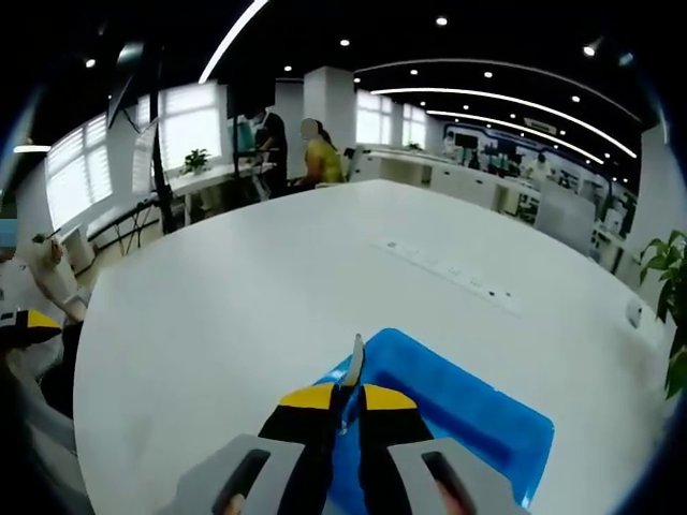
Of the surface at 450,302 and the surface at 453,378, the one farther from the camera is the surface at 450,302.
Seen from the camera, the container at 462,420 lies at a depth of five inches.
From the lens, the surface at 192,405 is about six inches away.
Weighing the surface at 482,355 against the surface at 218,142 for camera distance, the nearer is the surface at 482,355.
